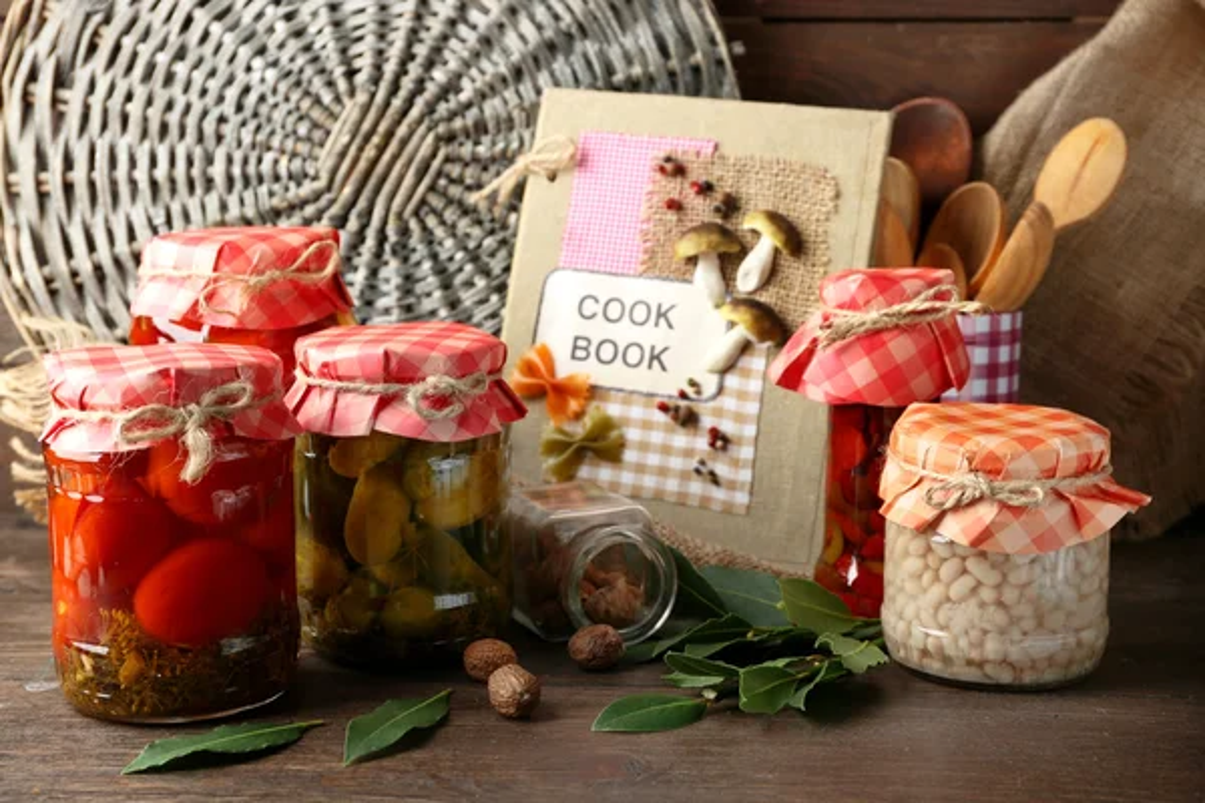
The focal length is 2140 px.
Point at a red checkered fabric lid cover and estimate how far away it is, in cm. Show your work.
Pixel: (1003, 460)
Edge pixels: (888, 460), (1149, 498)
Size in pixels = √((1149 - 888)² + (498 - 460)²) = 264 px
Actual size ≈ 10.6 cm
Depth = focal length · actual size / size in pixels = 2140 · 10.6 / 264 = 85.9 cm
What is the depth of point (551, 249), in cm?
110.0
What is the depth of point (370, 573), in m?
0.897
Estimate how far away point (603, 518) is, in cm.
95.7
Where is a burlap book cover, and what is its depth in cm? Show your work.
Pixel: (667, 320)
Edge pixels: (679, 99), (699, 537)
Size in pixels = √((699 - 679)² + (537 - 99)²) = 438 px
Actual size ≈ 21.9 cm
Depth = focal length · actual size / size in pixels = 2140 · 21.9 / 438 = 107.0 cm
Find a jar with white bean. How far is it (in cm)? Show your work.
Pixel: (999, 543)
Edge pixels: (999, 404), (999, 687)
Size in pixels = 687 - 404 = 283 px
Actual size ≈ 11.5 cm
Depth = focal length · actual size / size in pixels = 2140 · 11.5 / 283 = 87.0 cm
